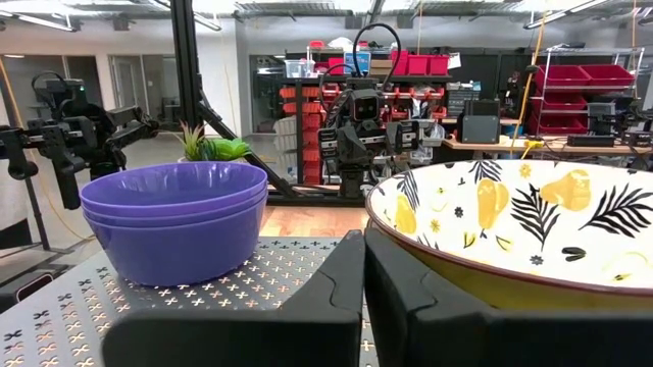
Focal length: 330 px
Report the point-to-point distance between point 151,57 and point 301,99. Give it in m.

My estimate is 3.58 m.

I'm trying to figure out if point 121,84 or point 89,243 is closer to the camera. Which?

Point 89,243, by the look of it.

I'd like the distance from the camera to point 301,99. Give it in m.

Somewhere near 2.69 m.

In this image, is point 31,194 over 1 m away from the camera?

yes

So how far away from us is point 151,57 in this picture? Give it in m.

Around 4.96 m.

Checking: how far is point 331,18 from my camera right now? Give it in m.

I'd say 5.07 m.

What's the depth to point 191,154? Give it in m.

Roughly 0.65 m.

